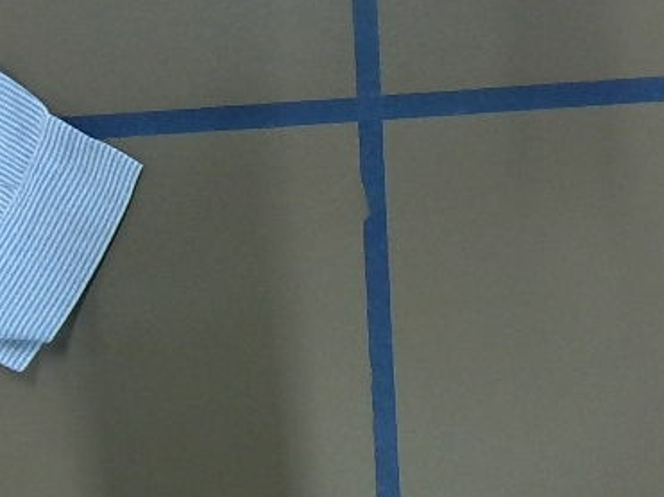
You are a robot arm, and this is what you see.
The spot at pixel (475, 335) appears at a camera distance of 337 mm.
The spot at pixel (92, 342) sits 349 mm from the camera.
The Euclidean distance from the spot at pixel (92, 342) to the spot at pixel (623, 42) measures 250 mm.
The z-distance from the camera to the spot at pixel (468, 303) is 337 mm.
In camera coordinates, the spot at pixel (76, 75) has a depth of 350 mm.
The picture puts the spot at pixel (598, 208) at a depth of 334 mm.
Measured from the camera, the spot at pixel (623, 42) is 333 mm away.
